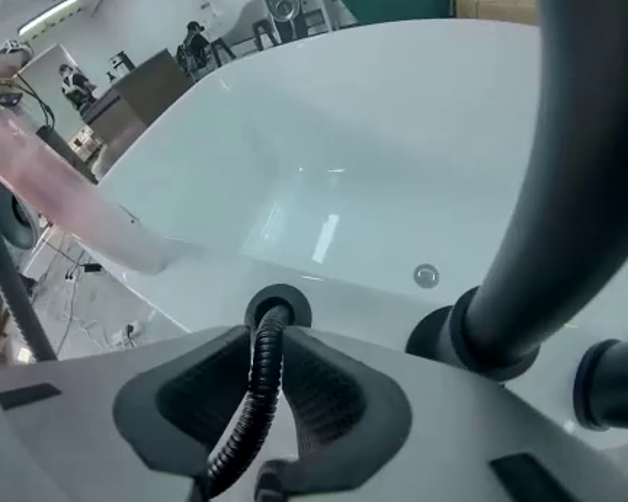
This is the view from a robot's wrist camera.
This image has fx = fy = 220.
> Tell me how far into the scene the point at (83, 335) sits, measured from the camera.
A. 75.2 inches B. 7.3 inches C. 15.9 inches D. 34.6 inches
D. 34.6 inches
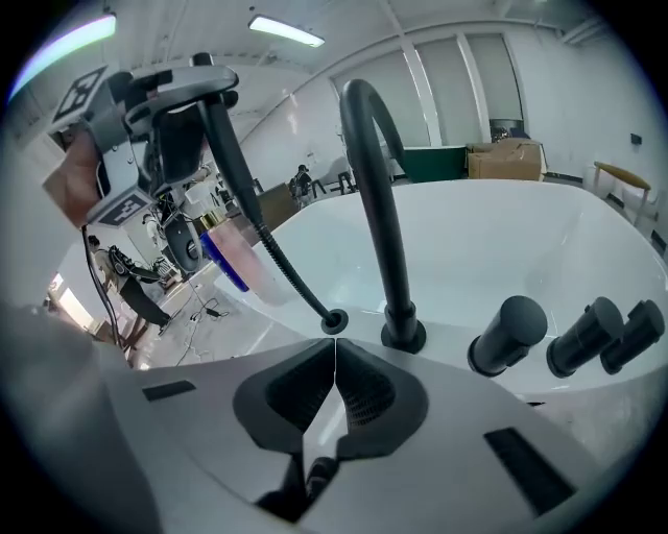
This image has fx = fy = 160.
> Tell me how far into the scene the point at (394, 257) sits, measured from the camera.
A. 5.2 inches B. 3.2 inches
A. 5.2 inches
